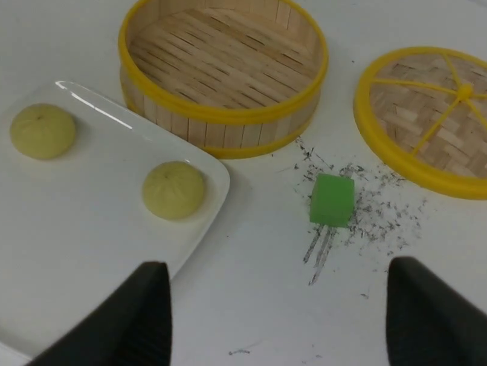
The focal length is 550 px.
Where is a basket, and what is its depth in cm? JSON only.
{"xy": [223, 46], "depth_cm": 63.1}
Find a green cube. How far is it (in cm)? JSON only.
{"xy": [331, 210], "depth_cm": 50.4}
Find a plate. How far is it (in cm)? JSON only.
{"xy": [19, 233], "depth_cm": 47.4}
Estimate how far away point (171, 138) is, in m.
0.54
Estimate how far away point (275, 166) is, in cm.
55.9
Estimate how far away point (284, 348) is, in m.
0.44
